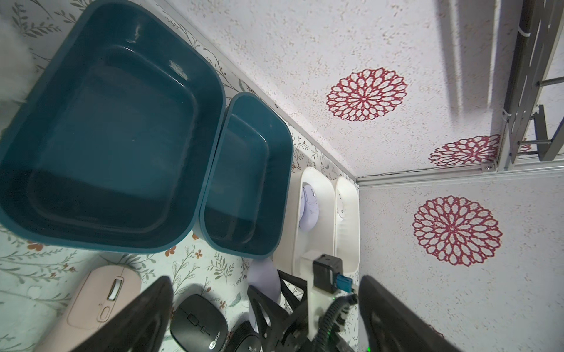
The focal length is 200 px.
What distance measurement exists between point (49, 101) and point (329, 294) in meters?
0.340

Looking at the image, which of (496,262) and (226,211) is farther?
(496,262)

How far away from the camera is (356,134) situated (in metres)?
0.603

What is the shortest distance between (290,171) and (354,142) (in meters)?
0.363

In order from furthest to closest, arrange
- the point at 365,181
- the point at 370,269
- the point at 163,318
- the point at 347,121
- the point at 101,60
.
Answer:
the point at 365,181, the point at 370,269, the point at 347,121, the point at 101,60, the point at 163,318

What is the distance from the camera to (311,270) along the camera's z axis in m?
0.243

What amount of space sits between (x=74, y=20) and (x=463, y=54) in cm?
58.5

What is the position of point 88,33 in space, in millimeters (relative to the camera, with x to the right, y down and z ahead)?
(-190, -140, 207)

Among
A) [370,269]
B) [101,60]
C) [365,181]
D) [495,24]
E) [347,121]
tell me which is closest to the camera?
[101,60]

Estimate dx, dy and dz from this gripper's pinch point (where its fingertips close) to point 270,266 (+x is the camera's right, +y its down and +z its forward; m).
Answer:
(0.003, 0.097, 0.243)

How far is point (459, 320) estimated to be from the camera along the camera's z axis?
1.910ft

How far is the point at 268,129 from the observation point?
41.7cm

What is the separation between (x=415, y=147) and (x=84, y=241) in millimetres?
781

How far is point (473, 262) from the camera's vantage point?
1.958 feet

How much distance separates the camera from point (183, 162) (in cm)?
30.4

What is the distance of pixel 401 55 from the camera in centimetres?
36.5

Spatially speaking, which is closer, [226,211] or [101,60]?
[101,60]

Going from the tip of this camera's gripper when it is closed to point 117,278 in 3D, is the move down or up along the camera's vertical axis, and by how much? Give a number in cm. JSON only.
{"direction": "down", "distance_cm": 5.6}

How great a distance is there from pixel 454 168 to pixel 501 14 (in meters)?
0.527

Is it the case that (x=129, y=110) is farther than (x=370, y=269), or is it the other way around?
(x=370, y=269)

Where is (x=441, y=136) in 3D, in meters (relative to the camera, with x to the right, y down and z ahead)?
(0.488, -0.099, 0.550)

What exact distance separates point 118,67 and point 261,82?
283 millimetres

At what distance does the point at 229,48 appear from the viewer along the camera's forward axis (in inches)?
15.82

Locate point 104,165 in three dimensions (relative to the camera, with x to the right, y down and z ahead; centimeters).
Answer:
(-19.8, -1.1, 23.8)

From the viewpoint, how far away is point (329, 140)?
2.167 feet

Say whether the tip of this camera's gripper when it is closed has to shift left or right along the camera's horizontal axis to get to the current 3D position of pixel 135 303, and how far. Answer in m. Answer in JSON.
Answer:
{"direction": "left", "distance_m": 0.044}

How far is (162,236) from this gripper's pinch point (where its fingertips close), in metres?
0.193
